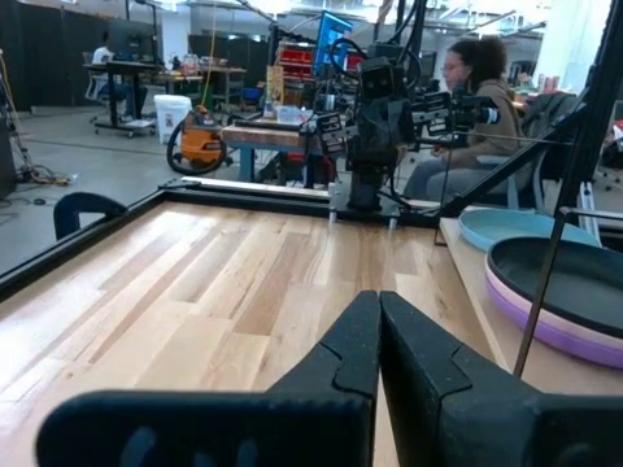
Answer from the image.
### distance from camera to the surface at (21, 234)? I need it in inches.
97.6in.

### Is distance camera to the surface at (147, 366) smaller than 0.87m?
Yes.

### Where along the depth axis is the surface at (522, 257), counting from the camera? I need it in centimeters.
43.9cm.

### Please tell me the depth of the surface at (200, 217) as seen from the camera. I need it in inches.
28.0in.

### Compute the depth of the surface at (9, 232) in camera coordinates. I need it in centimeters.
248.7cm.

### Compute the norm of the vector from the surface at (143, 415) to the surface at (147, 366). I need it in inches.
14.7in.

